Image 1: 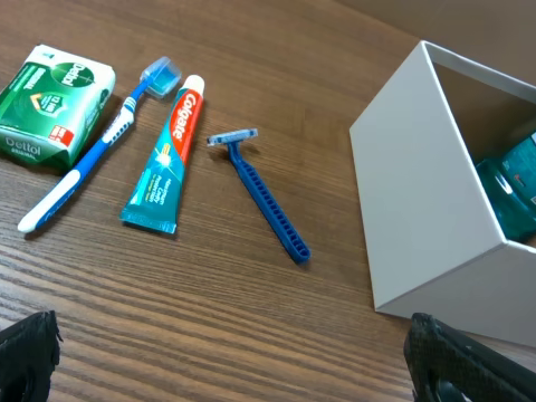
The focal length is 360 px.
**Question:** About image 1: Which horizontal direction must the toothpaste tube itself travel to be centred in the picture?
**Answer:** right

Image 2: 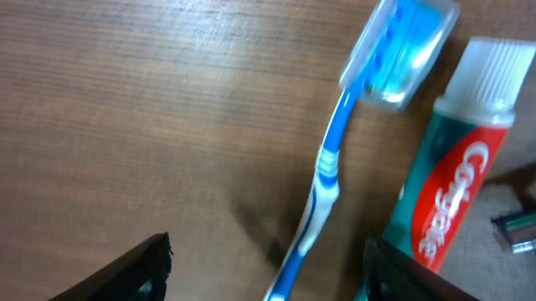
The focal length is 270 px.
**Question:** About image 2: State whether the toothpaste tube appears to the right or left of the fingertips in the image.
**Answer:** right

